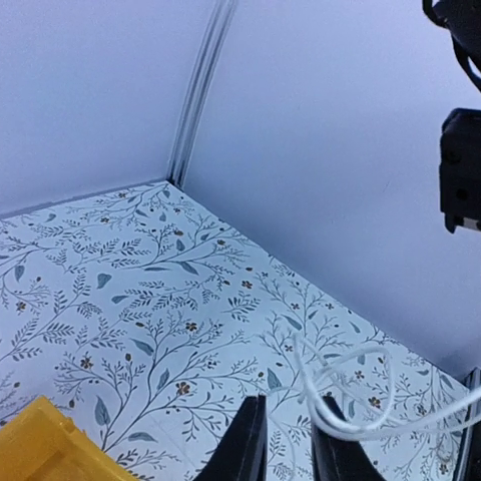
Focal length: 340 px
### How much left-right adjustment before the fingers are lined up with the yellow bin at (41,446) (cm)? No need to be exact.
19 cm to the left

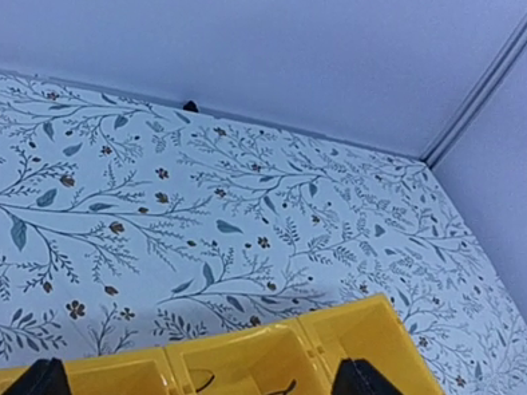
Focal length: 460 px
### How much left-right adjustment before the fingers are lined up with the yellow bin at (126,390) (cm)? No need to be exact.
5 cm to the left

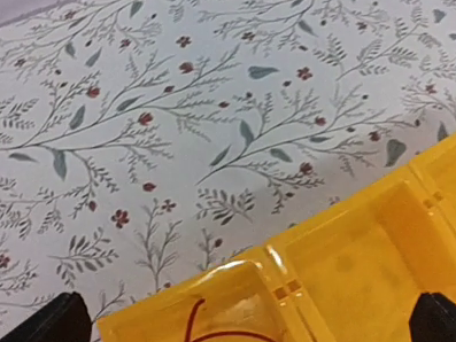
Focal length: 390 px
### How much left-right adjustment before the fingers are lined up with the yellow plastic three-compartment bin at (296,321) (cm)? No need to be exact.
3 cm to the right

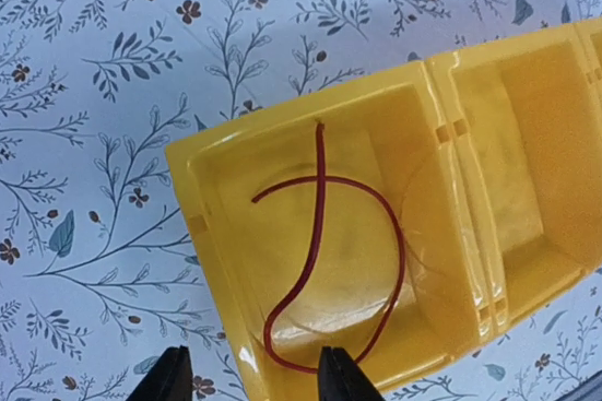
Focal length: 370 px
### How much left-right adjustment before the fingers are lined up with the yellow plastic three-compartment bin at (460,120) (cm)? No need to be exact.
9 cm to the right

